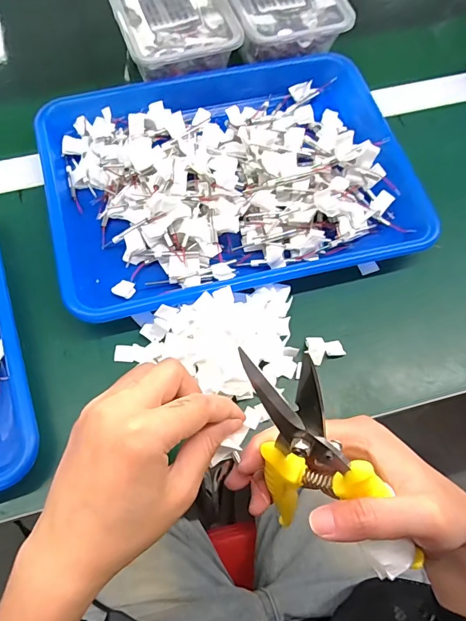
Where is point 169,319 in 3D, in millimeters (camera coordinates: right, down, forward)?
(-53, 9, 332)

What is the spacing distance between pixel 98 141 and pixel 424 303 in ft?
1.124

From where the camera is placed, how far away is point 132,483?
0.595 ft

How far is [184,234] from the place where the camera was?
35.7 cm

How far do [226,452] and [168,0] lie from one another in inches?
18.23

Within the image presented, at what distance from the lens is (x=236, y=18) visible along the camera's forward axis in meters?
0.450

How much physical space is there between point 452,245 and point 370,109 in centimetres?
16.1

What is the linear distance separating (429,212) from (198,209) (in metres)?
0.206

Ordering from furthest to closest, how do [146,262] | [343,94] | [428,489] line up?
[343,94], [146,262], [428,489]

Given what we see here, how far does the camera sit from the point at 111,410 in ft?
0.631

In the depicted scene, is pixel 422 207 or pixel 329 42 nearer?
pixel 422 207

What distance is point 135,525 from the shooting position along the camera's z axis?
0.186 metres

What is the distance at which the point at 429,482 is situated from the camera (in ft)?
0.715

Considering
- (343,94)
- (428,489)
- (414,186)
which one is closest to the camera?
(428,489)

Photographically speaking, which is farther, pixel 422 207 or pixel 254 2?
pixel 254 2

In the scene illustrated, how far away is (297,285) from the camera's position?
373 millimetres

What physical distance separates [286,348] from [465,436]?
0.981 metres

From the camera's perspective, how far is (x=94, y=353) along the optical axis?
13.18 inches

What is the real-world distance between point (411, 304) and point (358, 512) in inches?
9.33

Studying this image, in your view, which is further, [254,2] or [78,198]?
[254,2]

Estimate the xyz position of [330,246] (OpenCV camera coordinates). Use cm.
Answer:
(8.5, -5.5, 38.5)

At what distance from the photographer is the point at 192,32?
44.6 cm

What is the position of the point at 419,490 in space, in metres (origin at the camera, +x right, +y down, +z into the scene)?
(0.096, 0.094, 0.212)
